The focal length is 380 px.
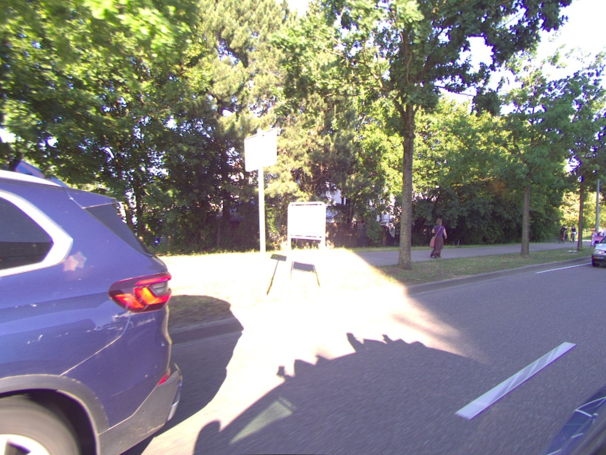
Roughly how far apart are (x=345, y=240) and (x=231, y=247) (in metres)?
9.69

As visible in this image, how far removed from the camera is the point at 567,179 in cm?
2296

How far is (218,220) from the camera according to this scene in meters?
20.8

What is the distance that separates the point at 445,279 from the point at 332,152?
11937mm

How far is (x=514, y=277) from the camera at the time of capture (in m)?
11.0

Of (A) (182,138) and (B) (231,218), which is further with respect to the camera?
(B) (231,218)

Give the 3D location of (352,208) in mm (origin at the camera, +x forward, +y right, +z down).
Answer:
(28641, 3704, -1400)

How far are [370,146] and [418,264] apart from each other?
1353 centimetres

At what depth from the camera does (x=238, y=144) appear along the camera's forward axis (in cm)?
1765

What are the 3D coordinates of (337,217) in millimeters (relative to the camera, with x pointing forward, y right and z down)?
(31402, 2834, -763)

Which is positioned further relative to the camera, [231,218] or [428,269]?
[231,218]

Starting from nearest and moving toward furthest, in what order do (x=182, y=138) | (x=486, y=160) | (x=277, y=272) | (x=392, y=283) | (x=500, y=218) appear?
1. (x=392, y=283)
2. (x=277, y=272)
3. (x=182, y=138)
4. (x=486, y=160)
5. (x=500, y=218)

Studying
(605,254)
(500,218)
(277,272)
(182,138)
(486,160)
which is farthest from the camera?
(500,218)

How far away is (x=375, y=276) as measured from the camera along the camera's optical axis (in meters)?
9.51

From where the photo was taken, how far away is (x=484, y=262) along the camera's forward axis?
13.9 m

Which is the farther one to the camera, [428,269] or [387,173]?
[387,173]

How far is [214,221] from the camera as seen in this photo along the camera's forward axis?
2031 centimetres

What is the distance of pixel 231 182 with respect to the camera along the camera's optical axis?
19.6 metres

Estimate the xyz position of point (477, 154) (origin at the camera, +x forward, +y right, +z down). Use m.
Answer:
(19.24, 8.74, -3.53)

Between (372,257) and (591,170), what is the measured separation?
17605 mm

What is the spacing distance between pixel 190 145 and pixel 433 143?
23.0 meters

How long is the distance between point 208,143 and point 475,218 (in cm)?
1947

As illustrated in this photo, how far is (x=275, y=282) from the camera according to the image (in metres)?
8.56
